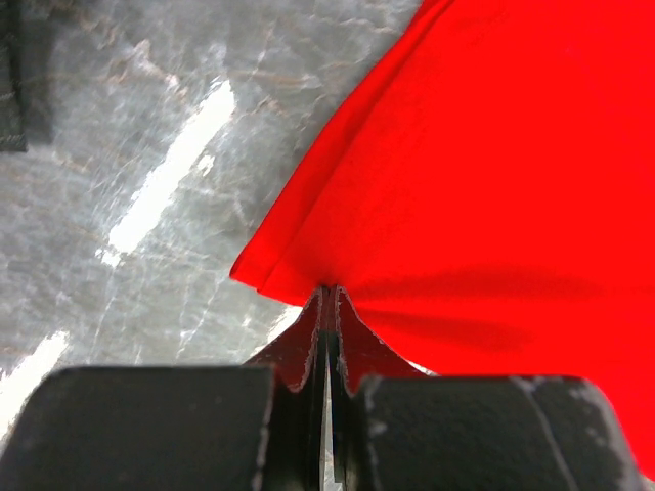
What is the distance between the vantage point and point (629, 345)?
0.188 meters

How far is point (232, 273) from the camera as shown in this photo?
16.6 centimetres

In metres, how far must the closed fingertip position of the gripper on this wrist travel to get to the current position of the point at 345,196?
0.039

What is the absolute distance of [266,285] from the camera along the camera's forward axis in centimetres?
16.7

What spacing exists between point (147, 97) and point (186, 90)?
0.014 metres

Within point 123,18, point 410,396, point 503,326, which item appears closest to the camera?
point 410,396

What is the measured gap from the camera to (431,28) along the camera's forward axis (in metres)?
0.143

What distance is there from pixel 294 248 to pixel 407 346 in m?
0.066

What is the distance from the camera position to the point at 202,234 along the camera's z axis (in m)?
0.159

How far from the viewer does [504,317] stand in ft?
0.579

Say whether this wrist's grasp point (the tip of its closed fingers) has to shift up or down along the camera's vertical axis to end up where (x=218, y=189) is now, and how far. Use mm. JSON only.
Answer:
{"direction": "up", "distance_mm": 41}

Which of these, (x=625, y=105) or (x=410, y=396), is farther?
(x=625, y=105)

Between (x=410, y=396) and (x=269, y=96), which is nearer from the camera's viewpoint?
(x=410, y=396)

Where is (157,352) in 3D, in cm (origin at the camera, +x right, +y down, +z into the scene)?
(-7.7, 4.6, 17.4)

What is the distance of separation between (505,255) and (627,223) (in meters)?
0.055

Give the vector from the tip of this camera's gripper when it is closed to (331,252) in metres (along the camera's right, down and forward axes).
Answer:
(0.001, -0.017, 0.013)

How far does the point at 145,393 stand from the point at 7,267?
0.163 m

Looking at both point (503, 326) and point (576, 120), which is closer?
point (576, 120)

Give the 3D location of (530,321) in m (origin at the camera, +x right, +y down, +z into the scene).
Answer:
(0.089, 0.034, 0.179)

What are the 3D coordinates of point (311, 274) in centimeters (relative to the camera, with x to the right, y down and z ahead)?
(-0.9, 1.1, 16.5)

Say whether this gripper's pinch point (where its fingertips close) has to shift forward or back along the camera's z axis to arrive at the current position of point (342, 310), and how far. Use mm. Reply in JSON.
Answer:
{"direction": "back", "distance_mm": 34}

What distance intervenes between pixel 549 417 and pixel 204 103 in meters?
0.145

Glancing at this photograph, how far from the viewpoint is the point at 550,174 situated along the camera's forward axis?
0.530 ft

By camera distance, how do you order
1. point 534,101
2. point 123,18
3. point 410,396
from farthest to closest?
point 534,101 → point 123,18 → point 410,396

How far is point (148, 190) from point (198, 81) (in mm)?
44

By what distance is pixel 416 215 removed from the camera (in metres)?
0.161

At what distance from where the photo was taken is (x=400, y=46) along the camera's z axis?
0.145 m
